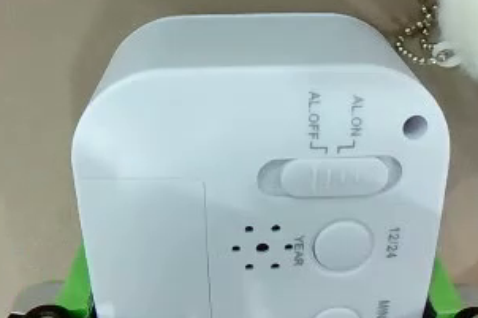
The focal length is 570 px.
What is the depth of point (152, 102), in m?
0.091
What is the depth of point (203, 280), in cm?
10.1
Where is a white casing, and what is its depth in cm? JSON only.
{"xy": [249, 132], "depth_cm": 9.3}
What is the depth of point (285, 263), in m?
0.100
